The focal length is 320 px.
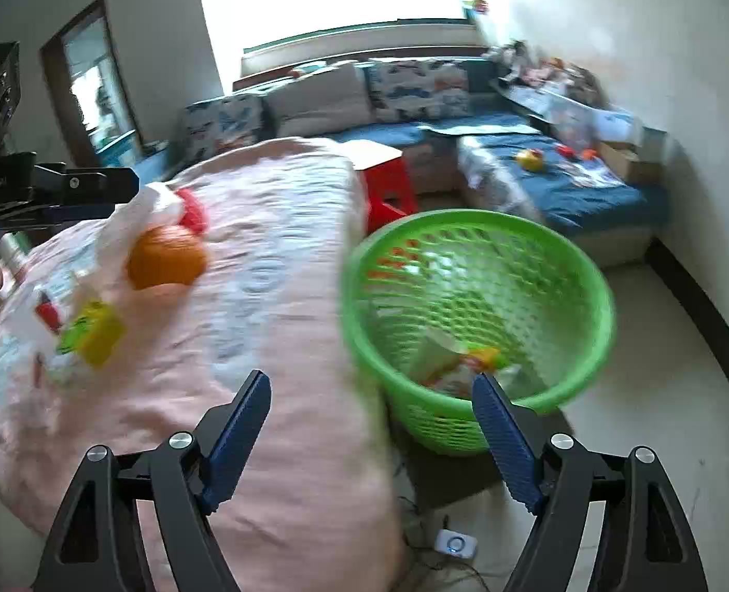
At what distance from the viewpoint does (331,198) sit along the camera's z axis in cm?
39.2

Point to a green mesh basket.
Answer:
[565,268]

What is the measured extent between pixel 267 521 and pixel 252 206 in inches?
14.96

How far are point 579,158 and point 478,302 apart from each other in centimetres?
114.2

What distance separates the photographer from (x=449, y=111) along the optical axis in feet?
5.336

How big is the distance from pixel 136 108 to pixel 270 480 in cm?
269.0

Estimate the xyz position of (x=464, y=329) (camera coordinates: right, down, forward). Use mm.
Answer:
(158, 53, 488)

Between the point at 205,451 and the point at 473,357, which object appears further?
the point at 473,357

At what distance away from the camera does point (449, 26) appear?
1.937 metres

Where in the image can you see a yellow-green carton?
(94, 333)

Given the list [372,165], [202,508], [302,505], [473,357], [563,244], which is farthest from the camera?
[372,165]

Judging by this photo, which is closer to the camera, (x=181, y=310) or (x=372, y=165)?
(x=181, y=310)

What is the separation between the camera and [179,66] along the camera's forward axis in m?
1.504

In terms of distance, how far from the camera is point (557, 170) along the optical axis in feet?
3.281

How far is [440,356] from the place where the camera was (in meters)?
0.415

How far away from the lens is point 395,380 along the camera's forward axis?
226mm

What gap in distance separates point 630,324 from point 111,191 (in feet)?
4.431

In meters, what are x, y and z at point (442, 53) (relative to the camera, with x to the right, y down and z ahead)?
(0.574, -1.819, 1.840)

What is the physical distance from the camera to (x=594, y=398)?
73.9cm
